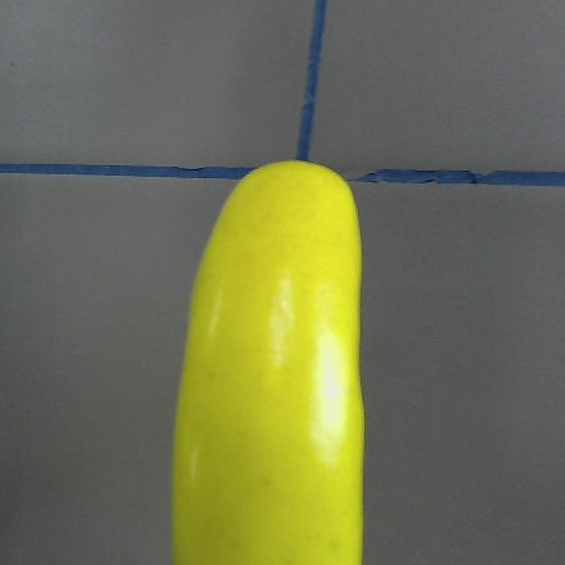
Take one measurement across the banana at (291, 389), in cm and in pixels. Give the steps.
True size ~ 4.0 cm
Endpoints: (180, 388), (360, 391)
Apparent size = sqrt((360 - 180)**2 + (391 - 388)**2) = 180 px
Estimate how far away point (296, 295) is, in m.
0.132
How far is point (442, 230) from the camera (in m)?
0.431
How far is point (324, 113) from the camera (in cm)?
47.9
